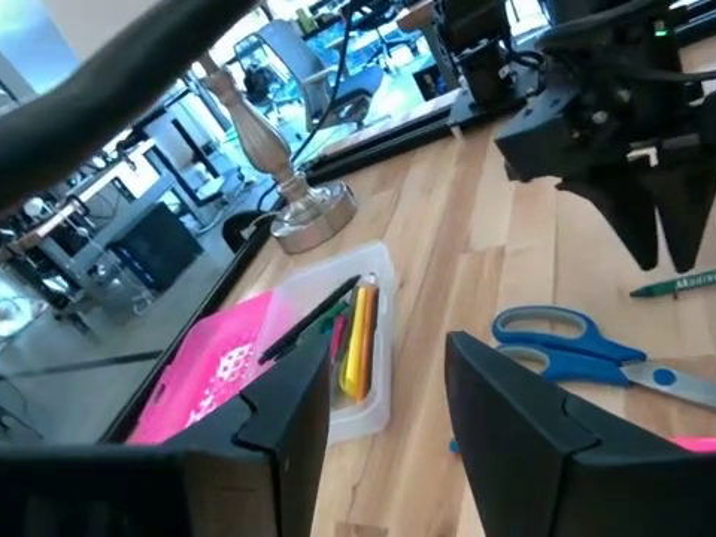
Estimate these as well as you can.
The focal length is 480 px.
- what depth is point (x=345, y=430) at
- Approx. 34.6 cm.
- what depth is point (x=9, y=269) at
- Approx. 361.0 cm.
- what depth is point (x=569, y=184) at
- Approx. 31.0 cm.
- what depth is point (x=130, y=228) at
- Approx. 336.3 cm.
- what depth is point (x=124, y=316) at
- Approx. 352.4 cm.
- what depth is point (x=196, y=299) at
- Approx. 313.0 cm.
